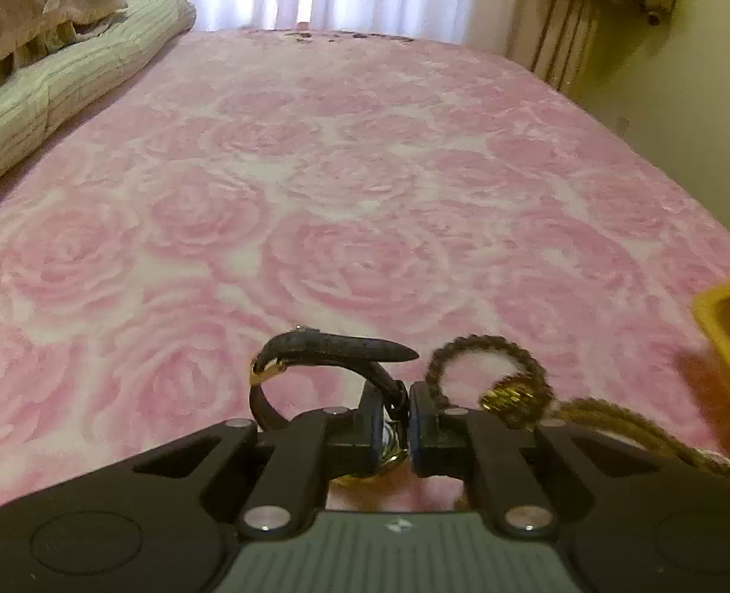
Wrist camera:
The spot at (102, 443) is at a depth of 165 mm.
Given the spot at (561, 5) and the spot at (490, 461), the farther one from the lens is the spot at (561, 5).
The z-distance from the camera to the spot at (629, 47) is 1479 mm.
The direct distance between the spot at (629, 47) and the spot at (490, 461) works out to 2120 mm.
